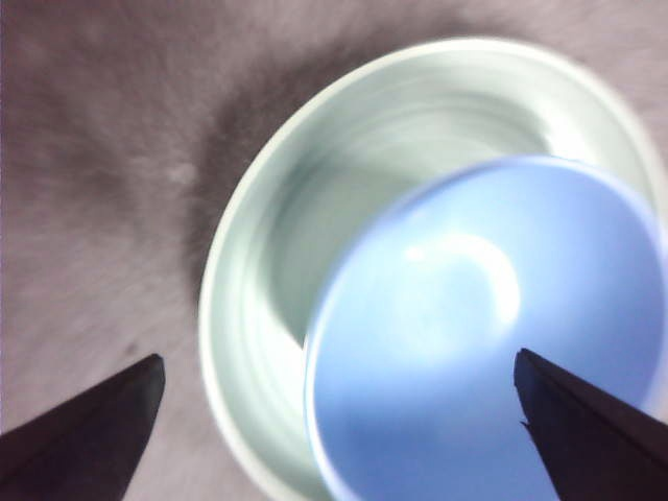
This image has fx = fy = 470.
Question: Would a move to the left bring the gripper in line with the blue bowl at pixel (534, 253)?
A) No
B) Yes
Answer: A)

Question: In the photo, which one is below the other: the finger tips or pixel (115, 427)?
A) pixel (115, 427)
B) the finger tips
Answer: A)

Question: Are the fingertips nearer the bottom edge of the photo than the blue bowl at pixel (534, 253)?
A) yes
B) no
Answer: A)

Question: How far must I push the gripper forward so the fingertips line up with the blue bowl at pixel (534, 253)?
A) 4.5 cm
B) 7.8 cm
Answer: B)

